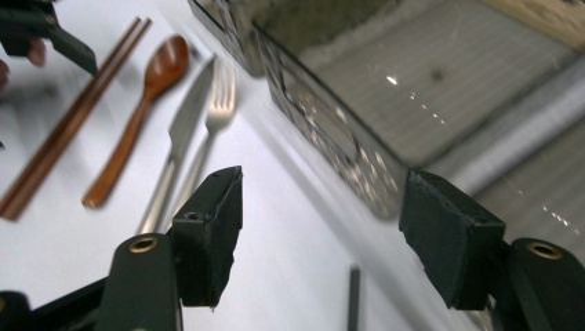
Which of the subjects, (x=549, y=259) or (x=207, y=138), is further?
(x=207, y=138)

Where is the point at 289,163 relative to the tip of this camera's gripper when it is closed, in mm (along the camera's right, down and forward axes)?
(-11, -11, 119)

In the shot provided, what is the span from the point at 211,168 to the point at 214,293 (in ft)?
0.56

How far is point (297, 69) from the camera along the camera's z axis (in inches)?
7.02

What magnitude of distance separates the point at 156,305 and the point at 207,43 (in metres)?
0.32

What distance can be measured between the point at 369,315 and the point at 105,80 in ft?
1.06

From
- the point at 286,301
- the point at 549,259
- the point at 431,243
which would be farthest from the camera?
the point at 286,301

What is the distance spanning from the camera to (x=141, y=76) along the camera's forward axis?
0.30 metres

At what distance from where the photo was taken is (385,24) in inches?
11.47

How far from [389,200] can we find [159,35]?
1.025 ft

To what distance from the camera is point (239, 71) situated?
29.0 cm

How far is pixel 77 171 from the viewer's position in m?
0.25

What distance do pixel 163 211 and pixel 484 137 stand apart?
21.2cm

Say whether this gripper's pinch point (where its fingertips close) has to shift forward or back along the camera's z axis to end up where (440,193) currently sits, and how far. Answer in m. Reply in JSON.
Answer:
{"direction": "back", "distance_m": 0.032}

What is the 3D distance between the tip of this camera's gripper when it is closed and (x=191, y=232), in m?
0.06

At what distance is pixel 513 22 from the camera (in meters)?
0.28

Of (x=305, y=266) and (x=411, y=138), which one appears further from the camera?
(x=411, y=138)

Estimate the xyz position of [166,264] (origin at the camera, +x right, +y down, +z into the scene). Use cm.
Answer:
(-2.5, 2.0, 6.0)

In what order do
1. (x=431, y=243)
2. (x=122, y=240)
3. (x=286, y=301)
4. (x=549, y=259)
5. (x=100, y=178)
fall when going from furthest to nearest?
(x=100, y=178)
(x=122, y=240)
(x=286, y=301)
(x=431, y=243)
(x=549, y=259)

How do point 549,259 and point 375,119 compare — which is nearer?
point 549,259

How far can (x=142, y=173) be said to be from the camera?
24.2 cm

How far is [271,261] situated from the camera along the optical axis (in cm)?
19.5

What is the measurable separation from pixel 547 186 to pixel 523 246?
0.18 metres

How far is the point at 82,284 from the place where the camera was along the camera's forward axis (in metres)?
0.20

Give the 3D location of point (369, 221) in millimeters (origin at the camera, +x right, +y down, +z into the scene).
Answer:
(52, 37, 201)

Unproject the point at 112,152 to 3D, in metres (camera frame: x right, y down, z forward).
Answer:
(-0.151, -0.012, 0.251)

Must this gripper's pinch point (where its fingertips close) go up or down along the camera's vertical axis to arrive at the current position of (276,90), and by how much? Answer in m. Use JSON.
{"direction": "up", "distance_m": 0.069}
